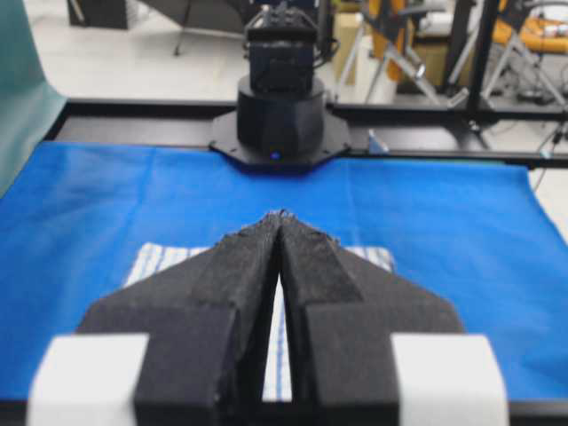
### Point (512,297) is how far from the camera? Tell me briefly.
Roughly 9.8 cm from the viewpoint.

### Where along the depth axis is point (107,232), counting from the camera? Tell me briefly.
63.0 cm from the camera.

### Quick one: depth of point (81,244)? Tell me briefly.
Around 60.9 cm.

### Give the depth of point (32,290) relative to the camera. Answer in a sentence.
It's about 10.2 cm away.

### Point (513,322) is how far from the camera? Answer in a sentence.
It's 9.0 cm away.

### What distance separates point (56,303) from the camera? Answer in a sentence.
That's 9.8 cm.

